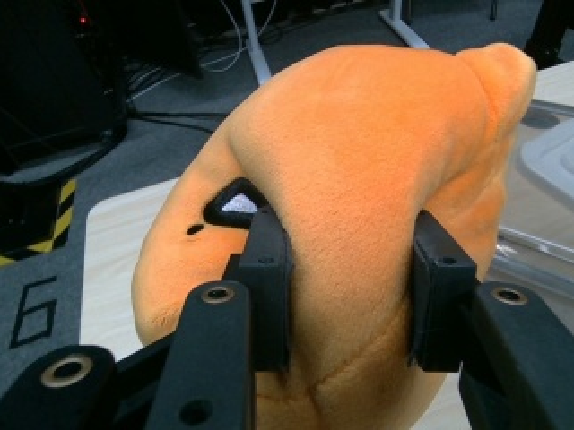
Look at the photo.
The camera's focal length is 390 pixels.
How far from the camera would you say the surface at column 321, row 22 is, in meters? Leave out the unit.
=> 2.22
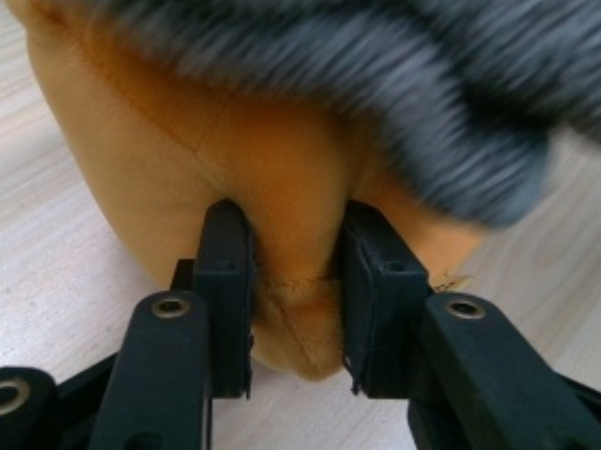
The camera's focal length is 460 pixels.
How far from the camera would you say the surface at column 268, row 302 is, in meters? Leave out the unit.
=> 0.09
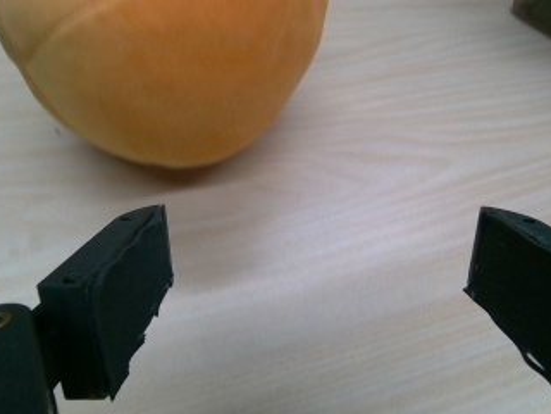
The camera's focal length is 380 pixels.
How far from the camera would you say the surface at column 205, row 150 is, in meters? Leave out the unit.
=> 0.16
